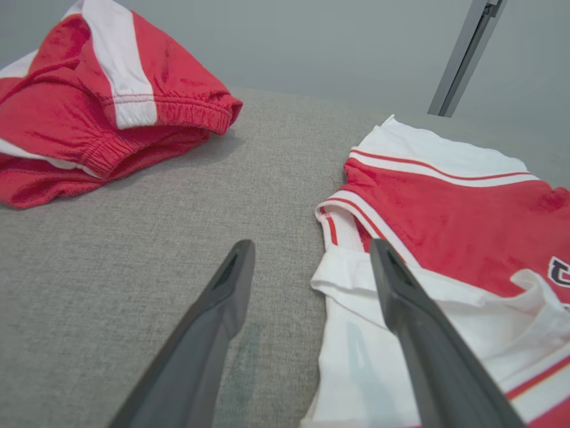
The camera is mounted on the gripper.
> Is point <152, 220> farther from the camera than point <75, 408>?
yes
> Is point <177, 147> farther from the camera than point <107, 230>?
yes
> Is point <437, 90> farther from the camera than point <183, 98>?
yes
